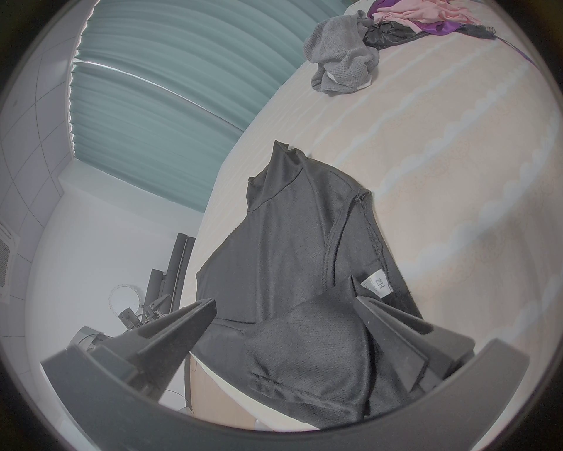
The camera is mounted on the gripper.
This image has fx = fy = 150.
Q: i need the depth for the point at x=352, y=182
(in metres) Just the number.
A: 0.146
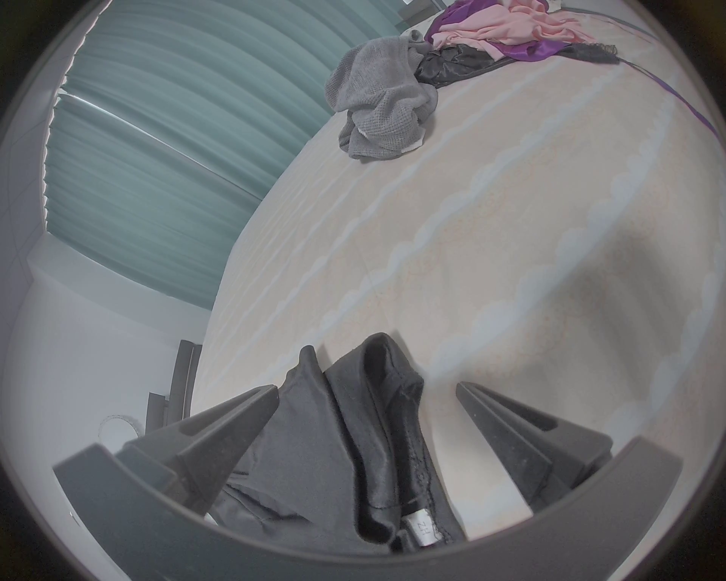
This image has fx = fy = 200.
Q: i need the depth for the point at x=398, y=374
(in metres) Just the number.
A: 0.100
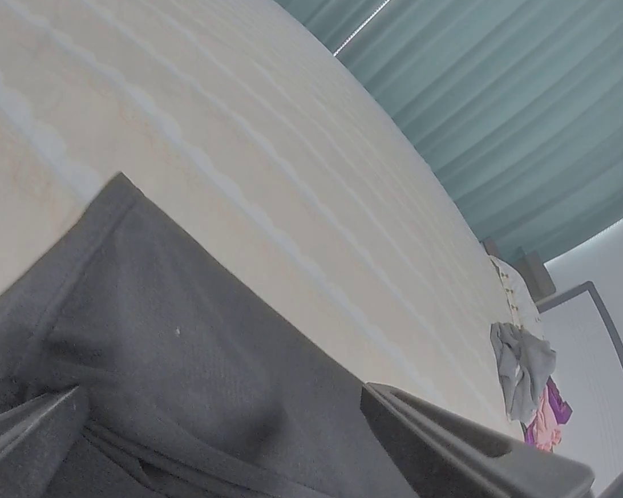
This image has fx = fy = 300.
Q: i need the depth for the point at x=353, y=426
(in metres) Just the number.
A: 0.171
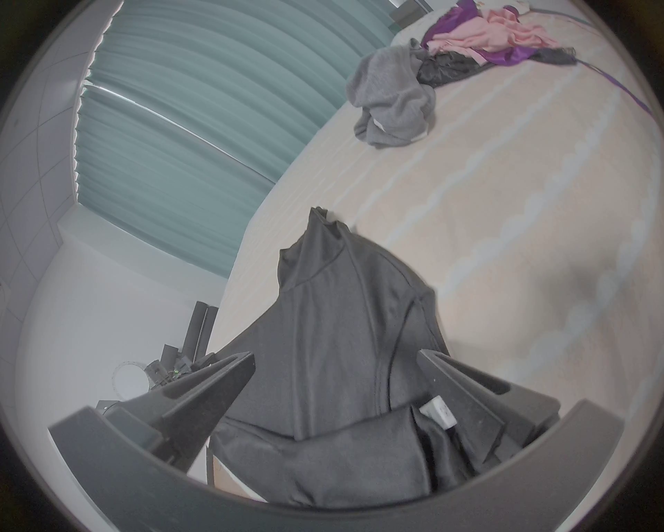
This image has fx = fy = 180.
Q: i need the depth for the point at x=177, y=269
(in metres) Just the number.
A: 1.907
